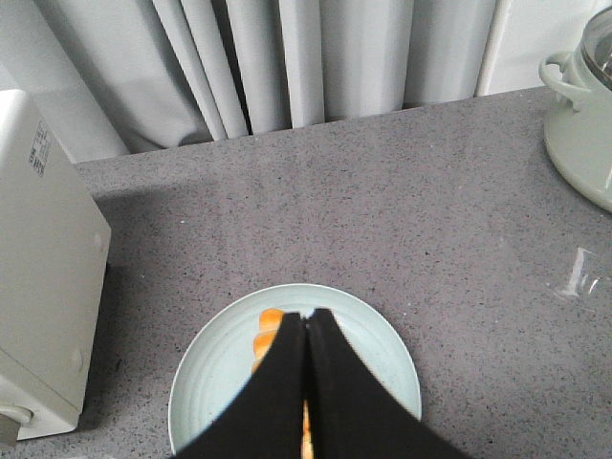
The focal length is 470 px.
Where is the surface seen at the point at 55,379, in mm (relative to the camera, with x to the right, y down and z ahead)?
(-182, 114, 338)

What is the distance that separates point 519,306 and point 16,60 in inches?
22.72

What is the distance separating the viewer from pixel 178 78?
0.584 m

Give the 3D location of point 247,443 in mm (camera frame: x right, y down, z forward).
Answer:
(-8, 30, 64)

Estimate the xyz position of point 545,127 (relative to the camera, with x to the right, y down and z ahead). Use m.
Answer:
(0.281, -0.109, 0.562)

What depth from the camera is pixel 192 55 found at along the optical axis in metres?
0.550

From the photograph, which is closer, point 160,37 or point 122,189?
point 160,37

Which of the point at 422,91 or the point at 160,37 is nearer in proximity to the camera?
the point at 160,37

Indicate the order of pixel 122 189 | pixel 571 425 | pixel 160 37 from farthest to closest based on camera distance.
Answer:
pixel 122 189 → pixel 160 37 → pixel 571 425

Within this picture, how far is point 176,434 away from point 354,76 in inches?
18.63

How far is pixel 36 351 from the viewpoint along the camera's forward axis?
0.318 meters

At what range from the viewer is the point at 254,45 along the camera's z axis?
0.555 meters

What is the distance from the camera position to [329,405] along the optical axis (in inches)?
2.89

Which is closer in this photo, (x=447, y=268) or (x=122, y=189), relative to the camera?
(x=447, y=268)

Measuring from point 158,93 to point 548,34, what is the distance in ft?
1.647

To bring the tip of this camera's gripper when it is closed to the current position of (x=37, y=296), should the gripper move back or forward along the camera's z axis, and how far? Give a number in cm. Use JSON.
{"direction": "forward", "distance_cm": 21.3}

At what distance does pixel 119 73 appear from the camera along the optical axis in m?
0.572

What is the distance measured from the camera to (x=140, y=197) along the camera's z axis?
574mm

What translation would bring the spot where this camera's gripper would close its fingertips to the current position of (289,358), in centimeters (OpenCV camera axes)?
(-0.5, -0.6, -2.9)

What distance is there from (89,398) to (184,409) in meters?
0.095

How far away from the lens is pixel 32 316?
0.320 metres

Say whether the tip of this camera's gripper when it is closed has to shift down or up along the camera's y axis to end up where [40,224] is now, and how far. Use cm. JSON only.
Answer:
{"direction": "up", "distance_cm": 2.8}

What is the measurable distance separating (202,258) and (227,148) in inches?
7.06

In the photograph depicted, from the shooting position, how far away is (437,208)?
1.747 feet

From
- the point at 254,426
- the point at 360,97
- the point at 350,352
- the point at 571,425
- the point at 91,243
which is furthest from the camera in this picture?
the point at 360,97

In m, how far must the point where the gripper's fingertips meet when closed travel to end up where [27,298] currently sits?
0.278

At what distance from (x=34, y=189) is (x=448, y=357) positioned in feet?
1.191
